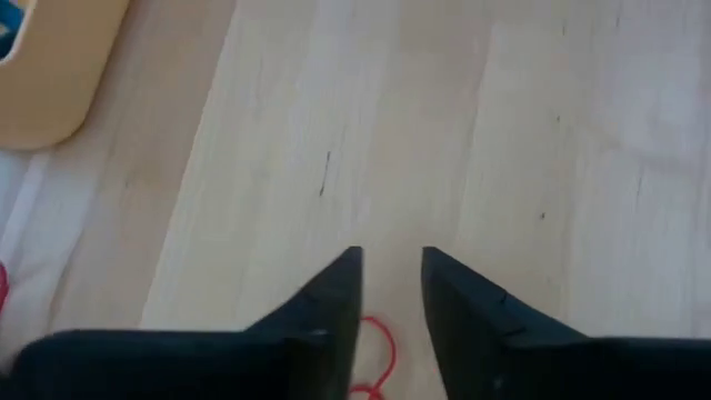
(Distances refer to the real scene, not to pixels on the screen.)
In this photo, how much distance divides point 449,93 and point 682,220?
0.11 meters

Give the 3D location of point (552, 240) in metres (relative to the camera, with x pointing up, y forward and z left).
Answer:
(-0.016, 0.155, -0.084)

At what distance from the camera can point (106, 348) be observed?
3.4 cm

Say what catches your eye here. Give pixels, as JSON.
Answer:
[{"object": "red rubber band", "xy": [377, 355]}]

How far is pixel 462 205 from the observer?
0.533 ft

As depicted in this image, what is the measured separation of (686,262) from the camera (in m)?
0.15

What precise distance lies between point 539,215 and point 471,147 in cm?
4.2

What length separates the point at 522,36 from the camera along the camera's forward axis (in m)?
0.17

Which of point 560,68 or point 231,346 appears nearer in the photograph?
point 231,346

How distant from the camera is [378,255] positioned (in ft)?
0.54

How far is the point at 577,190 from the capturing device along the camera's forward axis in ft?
0.52

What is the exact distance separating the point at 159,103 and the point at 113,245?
77 millimetres

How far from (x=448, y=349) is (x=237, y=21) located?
0.20m

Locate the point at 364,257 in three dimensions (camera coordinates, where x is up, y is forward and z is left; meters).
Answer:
(-0.024, 0.164, -0.003)

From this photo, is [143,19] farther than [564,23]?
Yes

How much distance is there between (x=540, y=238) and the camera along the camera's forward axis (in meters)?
0.16

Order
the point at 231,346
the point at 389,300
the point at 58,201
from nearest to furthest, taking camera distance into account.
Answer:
the point at 231,346, the point at 389,300, the point at 58,201

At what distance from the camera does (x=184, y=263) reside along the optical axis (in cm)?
17.3
